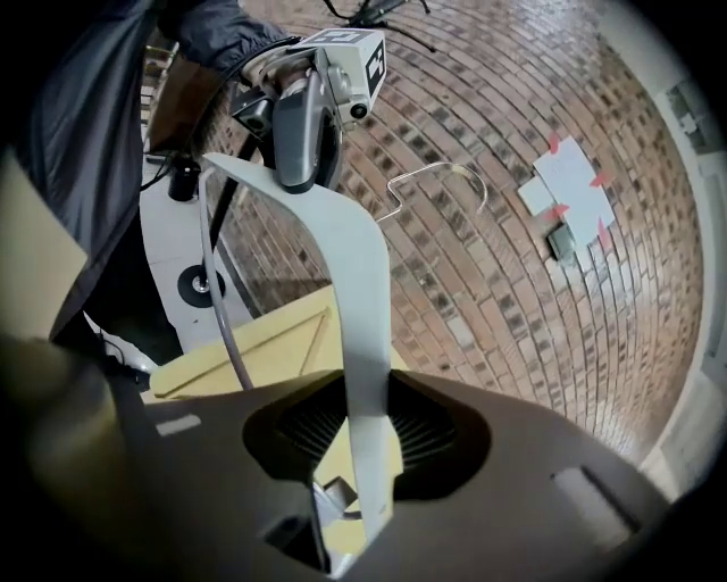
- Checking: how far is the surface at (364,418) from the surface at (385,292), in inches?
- 3.1 inches
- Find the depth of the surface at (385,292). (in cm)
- 10.2 centimetres
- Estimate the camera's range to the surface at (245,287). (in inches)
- 37.6 inches
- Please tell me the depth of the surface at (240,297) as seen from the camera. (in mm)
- 989 millimetres
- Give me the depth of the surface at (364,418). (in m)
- 0.088 metres
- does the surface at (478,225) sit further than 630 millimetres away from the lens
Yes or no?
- no
